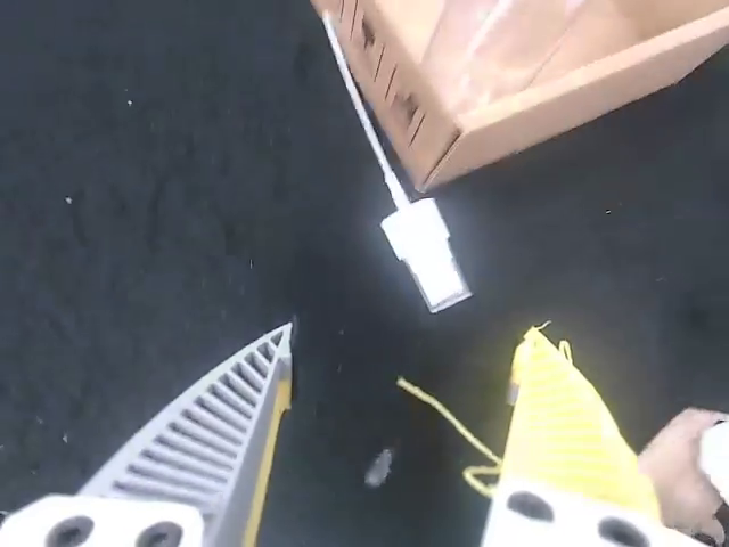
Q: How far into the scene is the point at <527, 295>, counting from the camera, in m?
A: Around 0.215 m.
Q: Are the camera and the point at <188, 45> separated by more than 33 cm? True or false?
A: False.
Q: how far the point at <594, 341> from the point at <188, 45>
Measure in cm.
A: I get 21.6 cm.
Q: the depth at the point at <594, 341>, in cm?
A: It's 21.3 cm away.
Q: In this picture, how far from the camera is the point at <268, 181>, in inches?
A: 8.5 in, roughly.
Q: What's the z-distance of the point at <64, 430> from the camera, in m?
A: It's about 0.179 m away.
